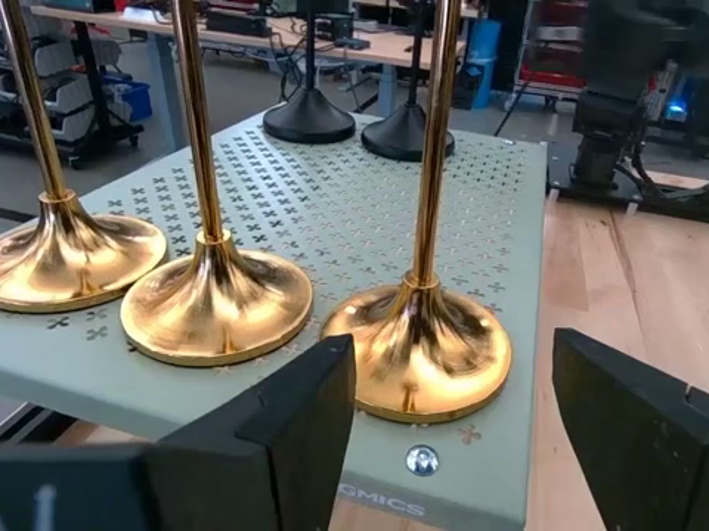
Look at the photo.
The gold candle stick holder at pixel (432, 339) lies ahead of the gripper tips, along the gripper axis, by 4.0 cm.
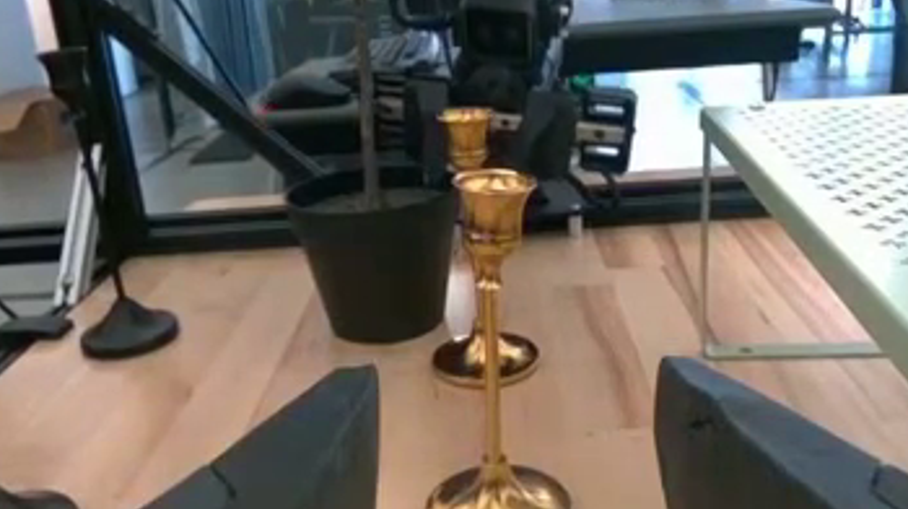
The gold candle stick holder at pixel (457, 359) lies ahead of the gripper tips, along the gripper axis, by 37.8 cm.
